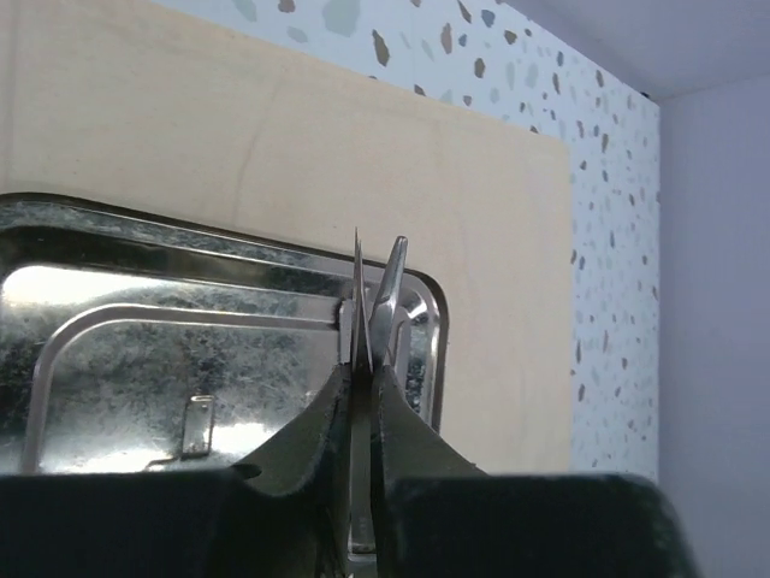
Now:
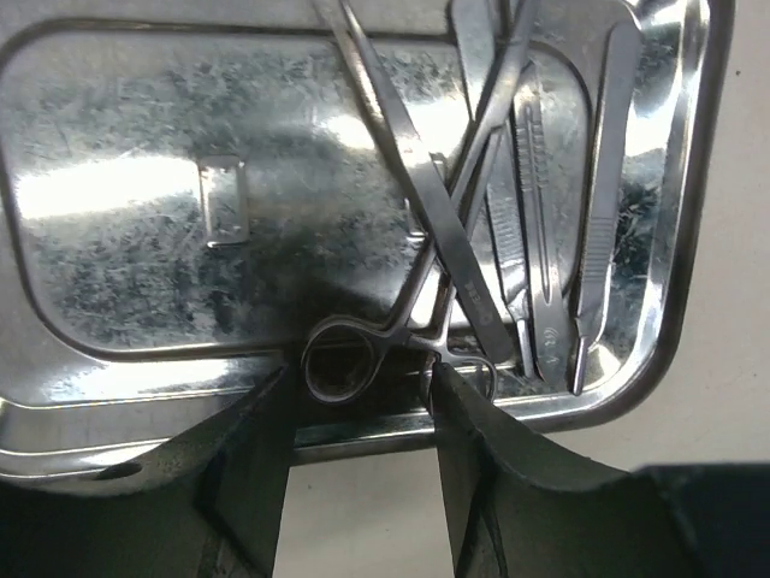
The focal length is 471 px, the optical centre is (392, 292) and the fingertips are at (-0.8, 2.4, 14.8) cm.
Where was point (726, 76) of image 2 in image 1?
[448, 340]
